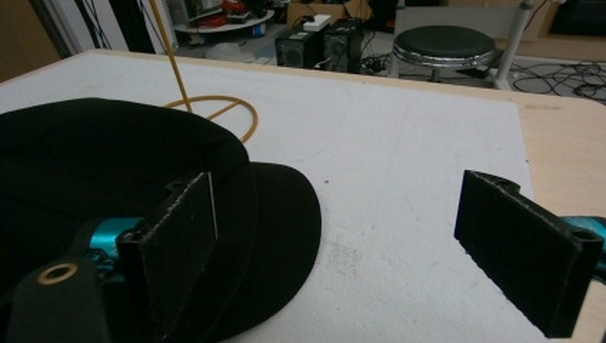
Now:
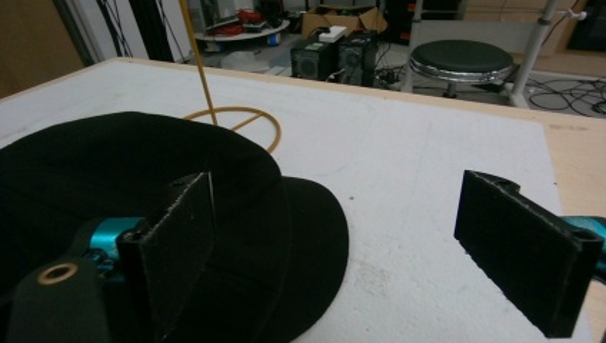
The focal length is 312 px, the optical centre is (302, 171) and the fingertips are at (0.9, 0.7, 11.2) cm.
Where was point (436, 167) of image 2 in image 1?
[412, 149]
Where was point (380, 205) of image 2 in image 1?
[355, 187]
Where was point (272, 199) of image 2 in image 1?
[237, 182]
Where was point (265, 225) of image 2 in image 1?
[230, 207]
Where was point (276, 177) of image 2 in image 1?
[243, 161]
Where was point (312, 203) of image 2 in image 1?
[283, 187]
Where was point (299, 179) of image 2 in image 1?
[273, 164]
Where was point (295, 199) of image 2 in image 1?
[263, 182]
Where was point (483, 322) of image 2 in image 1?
[452, 296]
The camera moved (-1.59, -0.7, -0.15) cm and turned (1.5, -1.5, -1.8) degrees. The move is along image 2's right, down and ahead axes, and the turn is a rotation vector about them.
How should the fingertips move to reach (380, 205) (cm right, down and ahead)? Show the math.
Match in image 1: (355, 187)
Lens distortion: small
Corrected for the turn = (355, 187) rotated by (-1.5, 1.5, 1.8) degrees = (363, 197)
Shift in x = 363 - 380 = -17 px
Pixels from centre = 363 - 302 = 61 px
Depth = (focal length * move right - pixels from centre * move ahead) / shift = (312 * (-1.59) - 61 * (-0.15)) / (-17) = (-496.08 - (-9.15)) / (-17) = -486.93 / (-17) = 28.6 cm
Right of the camera = (x - centre x) * depth / focal length = (380 - 302) * 28.6 / 312 = 7.2 cm
Down from the camera = (y - centre y) * depth / focal length = (205 - 171) * 28.6 / 312 = 3.1 cm
From the fingertips = (right, down, depth) - fingertips = (7.2, 3.1, 28.6) - (0.9, 0.7, 11.2) = (6.3, 2.4, 17.4) cm
Between the fingers? no
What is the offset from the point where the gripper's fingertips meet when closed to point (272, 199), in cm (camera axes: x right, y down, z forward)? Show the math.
Match in image 1: (237, 182)
Lens distortion: small
Corrected for the turn = (237, 182) rotated by (-1.5, 1.5, 1.8) degrees = (245, 188)
Shift in x = 245 - 272 = -27 px
Pixels from centre = 245 - 302 = -57 px
Depth = (focal length * move right - pixels from centre * move ahead) / shift = (312 * (-1.59) - (-57) * (-0.15)) / (-27) = (-496.08 - 8.55) / (-27) = -504.63 / (-27) = 18.7 cm
Right of the camera = (x - centre x) * depth / focal length = (272 - 302) * 18.7 / 312 = -1.8 cm
Down from the camera = (y - centre y) * depth / focal length = (199 - 171) * 18.7 / 312 = 1.7 cm
From the fingertips = (right, down, depth) - fingertips = (-1.8, 1.7, 18.7) - (0.9, 0.7, 11.2) = (-2.7, 1.0, 7.5) cm
Between the fingers? no
